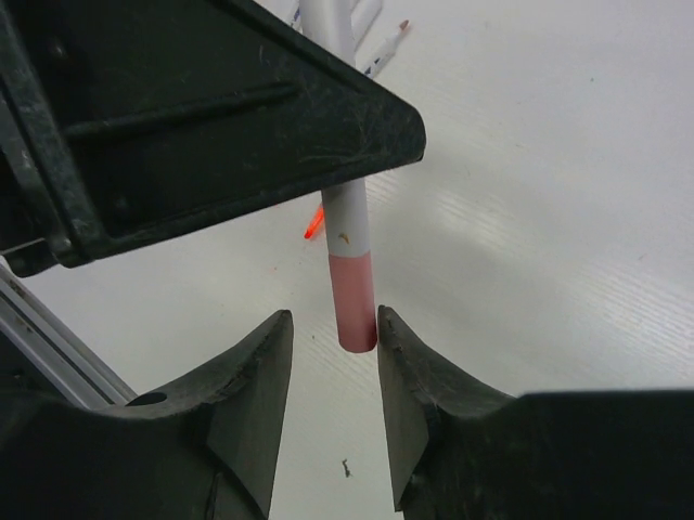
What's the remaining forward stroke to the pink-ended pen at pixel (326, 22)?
3.3 cm.
